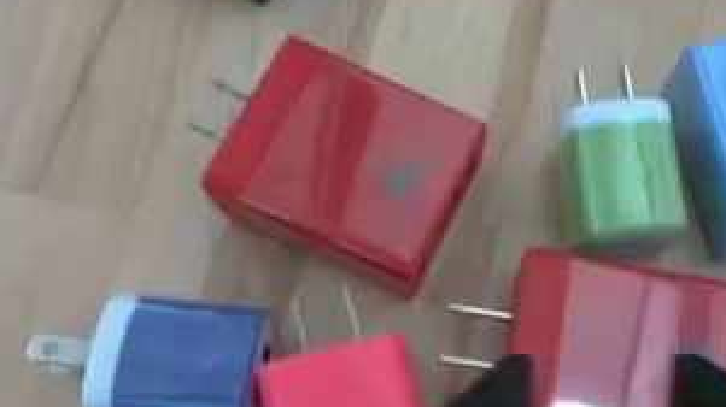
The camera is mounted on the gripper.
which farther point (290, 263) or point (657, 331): Point (290, 263).
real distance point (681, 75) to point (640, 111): 2.5 centimeters.
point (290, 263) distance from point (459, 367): 5.2 centimeters.
